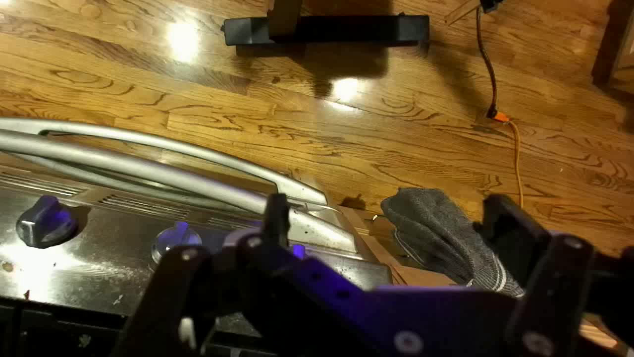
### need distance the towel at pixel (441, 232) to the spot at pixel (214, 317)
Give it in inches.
24.9 in

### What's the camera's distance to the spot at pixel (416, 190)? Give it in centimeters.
91.0 cm

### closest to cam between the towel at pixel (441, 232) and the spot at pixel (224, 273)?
the spot at pixel (224, 273)

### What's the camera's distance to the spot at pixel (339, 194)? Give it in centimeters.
134.9 cm

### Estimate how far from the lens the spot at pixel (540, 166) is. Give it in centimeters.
143.3 cm

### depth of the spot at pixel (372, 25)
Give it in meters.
1.199 m

